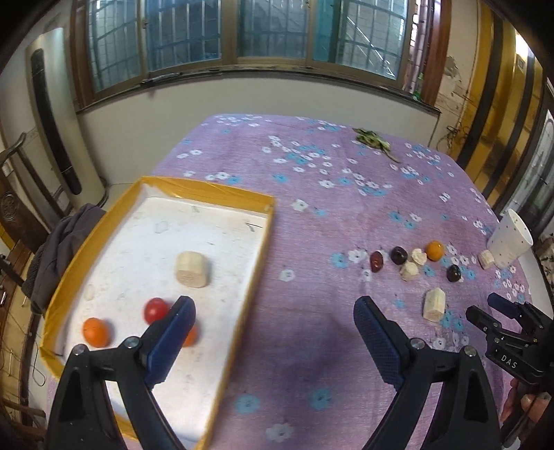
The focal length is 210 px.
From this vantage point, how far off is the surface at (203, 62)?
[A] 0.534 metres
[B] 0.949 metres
[B] 0.949 metres
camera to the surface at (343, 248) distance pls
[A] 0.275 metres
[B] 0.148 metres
[A] 0.275 metres
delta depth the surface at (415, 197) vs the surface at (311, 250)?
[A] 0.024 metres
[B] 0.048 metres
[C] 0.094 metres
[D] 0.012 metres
[C] 0.094 metres
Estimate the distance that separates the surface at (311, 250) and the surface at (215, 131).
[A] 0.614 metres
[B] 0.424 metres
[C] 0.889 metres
[B] 0.424 metres
